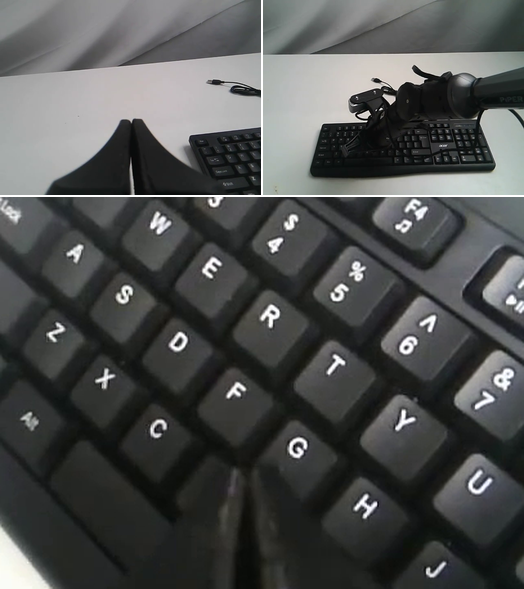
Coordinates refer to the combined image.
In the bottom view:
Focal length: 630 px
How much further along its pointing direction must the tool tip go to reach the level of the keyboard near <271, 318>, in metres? 0.042
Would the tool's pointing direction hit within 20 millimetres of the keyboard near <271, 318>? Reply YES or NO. NO
